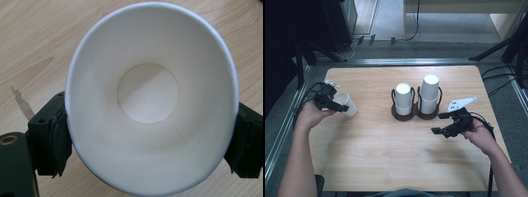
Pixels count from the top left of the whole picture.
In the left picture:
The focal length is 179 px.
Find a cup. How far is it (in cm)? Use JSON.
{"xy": [151, 102], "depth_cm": 13.5}
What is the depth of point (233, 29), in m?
0.198
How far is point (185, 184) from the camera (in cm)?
7.6
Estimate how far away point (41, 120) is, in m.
0.069
